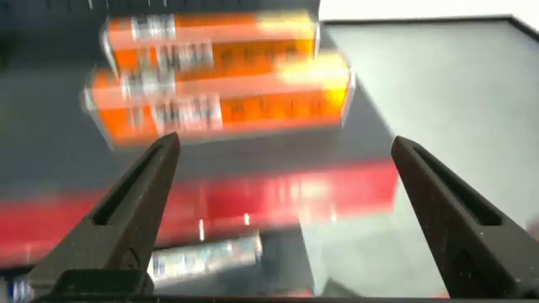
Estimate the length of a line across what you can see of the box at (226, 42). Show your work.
Real size ≈ 19.2 cm
Opposite edges: (102, 46), (317, 40)
Size in pixels = √((317 − 102)² + (46 − 40)²) = 215 px
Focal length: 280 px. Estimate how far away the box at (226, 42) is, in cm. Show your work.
Depth = focal length × real size ÷ size in pixels = 280 × 19.2 ÷ 215 = 25.0 cm
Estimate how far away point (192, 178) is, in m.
0.20
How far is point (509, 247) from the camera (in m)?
0.07
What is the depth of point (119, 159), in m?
0.21
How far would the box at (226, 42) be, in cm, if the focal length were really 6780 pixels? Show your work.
Depth = focal length × real size ÷ size in pixels = 6780 × 19.2 ÷ 215 = 605.5 cm
